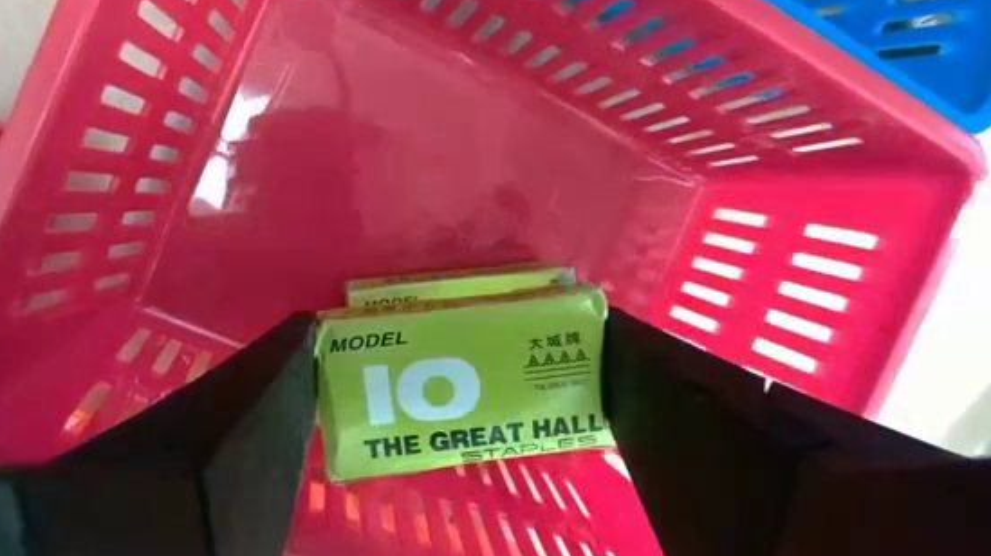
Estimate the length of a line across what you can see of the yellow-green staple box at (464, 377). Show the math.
True size ≈ 2.9 cm
Edge pixels: (456, 301), (473, 460)
Size in the image = √((473 - 456)² + (460 - 301)²) = 160 px
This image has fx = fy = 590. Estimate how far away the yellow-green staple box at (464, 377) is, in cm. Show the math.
Distance = focal length × true size / size in the image = 590 × 2.9 / 160 = 10.7 cm
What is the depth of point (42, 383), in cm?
10.0
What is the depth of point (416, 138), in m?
0.142
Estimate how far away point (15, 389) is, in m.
0.094
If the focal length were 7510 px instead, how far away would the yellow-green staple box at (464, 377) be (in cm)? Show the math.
Distance = focal length × true size / size in the image = 7510 × 2.9 / 160 = 136.1 cm
